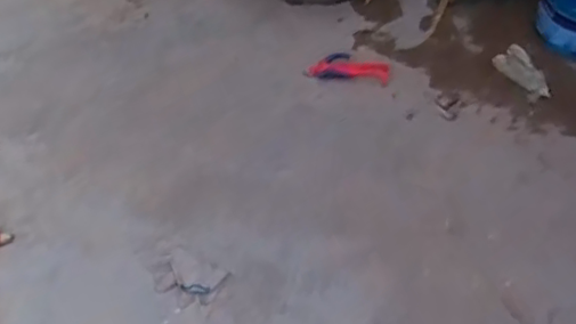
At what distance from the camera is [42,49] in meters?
2.12

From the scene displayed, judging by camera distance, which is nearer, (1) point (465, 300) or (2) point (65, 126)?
(1) point (465, 300)

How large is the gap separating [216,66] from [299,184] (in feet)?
1.65

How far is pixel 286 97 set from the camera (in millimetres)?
1911

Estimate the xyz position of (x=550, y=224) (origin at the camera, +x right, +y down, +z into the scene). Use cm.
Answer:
(61.5, 14.6, 164.0)

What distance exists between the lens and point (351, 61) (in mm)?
1987

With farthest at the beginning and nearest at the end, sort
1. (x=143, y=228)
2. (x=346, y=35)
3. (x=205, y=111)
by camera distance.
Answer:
(x=346, y=35), (x=205, y=111), (x=143, y=228)

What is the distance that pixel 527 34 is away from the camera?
216.8cm

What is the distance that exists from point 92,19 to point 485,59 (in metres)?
1.18

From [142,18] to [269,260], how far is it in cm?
94.5

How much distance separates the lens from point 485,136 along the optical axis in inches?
69.46

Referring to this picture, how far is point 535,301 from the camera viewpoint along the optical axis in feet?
5.10

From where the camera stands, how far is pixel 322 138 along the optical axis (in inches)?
71.99

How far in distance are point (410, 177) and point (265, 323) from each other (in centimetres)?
49.2

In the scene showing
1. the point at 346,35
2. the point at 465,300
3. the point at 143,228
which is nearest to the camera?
the point at 465,300

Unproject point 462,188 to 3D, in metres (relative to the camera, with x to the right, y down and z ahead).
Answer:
(0.413, 0.063, 1.663)

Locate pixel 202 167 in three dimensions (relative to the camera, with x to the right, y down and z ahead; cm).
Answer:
(-20.7, 1.2, 173.7)

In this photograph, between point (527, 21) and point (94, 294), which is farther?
point (527, 21)

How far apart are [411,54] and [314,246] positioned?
0.74 meters

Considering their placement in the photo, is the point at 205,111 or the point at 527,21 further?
the point at 527,21

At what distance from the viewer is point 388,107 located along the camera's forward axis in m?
1.88

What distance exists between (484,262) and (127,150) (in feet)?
3.05

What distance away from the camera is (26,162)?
184.7 centimetres
